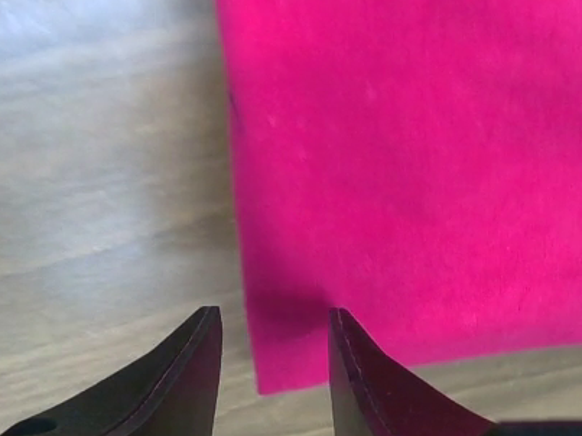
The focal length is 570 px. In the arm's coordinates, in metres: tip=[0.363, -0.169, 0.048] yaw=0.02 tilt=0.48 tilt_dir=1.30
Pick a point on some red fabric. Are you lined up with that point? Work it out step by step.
Red fabric: at (493, 96)
Spot straight below the gripper: (268, 296)
Error right in the picture ≈ 0.060 m
Error up in the picture ≈ 0.054 m
Picture right, in the arm's axes = (cos(yaw), sin(yaw)) = (cos(0.02), sin(0.02)) = (1.000, 0.020)
Picture up, in the arm's axes = (-sin(yaw), cos(yaw)) = (-0.020, 1.000)
Move = error right · picture right + error up · picture up = 0.060 · (1.000, 0.020) + 0.054 · (-0.020, 1.000) = (0.059, 0.055) m
Target = tip + move = (0.363, -0.169) + (0.059, 0.055) = (0.422, -0.114) m
Length of the move = √(0.059² + 0.055²) = 0.081 m
Lined up (within 0.02 m)? 0.081 ≥ 0.02, so no
